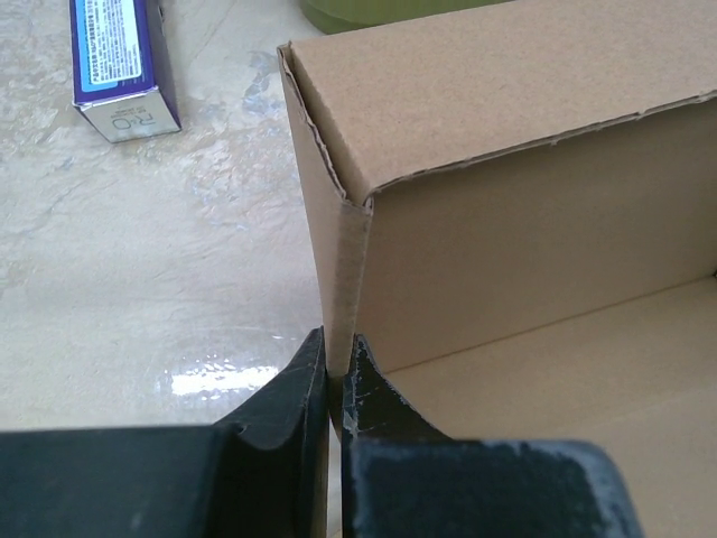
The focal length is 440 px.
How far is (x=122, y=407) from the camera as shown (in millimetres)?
235

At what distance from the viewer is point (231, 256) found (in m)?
0.266

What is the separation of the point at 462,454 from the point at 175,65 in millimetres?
357

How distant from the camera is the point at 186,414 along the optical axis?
235 millimetres

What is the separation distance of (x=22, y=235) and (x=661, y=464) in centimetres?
38.6

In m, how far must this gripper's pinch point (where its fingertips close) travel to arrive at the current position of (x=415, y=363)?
0.103

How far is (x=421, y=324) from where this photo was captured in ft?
0.683

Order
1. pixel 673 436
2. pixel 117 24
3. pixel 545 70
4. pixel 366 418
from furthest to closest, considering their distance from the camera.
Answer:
pixel 117 24 > pixel 673 436 > pixel 545 70 > pixel 366 418

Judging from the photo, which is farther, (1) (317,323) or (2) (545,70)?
(1) (317,323)

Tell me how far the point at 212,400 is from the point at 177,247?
0.315 ft

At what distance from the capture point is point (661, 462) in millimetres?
224

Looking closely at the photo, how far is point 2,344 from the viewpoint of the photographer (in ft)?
0.798

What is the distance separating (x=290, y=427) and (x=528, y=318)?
0.634 feet

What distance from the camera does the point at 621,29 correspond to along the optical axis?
0.356 feet

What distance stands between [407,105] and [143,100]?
23.2 centimetres

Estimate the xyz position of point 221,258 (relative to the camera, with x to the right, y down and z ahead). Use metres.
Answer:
(-0.088, -0.009, 0.266)

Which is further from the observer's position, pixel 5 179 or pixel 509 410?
pixel 5 179

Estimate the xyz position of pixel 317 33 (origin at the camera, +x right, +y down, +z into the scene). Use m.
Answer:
(-0.037, -0.182, 0.330)

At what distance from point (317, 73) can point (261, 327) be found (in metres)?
0.176

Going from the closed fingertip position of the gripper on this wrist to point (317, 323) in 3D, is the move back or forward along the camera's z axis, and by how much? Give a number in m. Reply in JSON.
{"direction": "forward", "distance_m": 0.106}

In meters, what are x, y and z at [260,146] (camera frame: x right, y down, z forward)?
(-0.071, -0.085, 0.293)

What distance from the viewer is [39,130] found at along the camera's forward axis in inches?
11.46

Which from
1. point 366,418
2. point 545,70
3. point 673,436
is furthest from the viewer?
point 673,436

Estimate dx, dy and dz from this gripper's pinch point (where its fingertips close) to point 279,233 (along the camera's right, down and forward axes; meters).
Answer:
(-0.045, -0.049, 0.124)

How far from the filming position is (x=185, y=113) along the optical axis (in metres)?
0.300

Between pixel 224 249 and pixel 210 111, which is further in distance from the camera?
pixel 210 111

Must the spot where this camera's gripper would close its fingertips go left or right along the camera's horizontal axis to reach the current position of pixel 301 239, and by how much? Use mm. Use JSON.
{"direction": "left", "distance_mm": 31}
